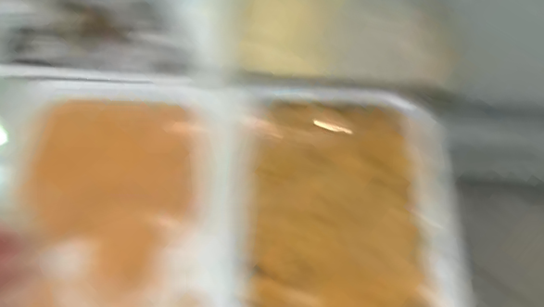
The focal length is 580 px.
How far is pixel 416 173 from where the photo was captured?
840 millimetres

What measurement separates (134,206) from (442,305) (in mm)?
416

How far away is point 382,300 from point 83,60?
56.7cm

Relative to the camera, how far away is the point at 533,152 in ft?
4.87

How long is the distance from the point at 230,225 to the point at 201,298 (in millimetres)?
97

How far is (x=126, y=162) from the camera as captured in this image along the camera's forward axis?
799 millimetres

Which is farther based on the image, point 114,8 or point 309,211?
point 114,8

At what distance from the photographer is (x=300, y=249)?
771 mm

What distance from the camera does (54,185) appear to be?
0.78 meters

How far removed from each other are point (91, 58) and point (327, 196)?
1.408ft

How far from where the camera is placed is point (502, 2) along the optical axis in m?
1.26

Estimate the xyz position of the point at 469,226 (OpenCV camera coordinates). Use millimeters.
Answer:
(486, 180, 1540)

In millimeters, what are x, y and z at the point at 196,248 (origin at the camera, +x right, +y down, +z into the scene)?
(-99, 122, 746)

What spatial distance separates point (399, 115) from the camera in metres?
0.87

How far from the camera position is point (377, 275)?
0.78 metres

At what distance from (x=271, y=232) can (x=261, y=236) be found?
0.01 meters

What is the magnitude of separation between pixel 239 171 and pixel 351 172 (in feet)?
0.52

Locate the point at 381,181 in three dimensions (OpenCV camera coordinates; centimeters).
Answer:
(14.6, 3.7, 82.4)

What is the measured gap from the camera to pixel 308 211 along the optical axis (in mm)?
784

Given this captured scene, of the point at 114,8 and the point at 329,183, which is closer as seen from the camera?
the point at 329,183
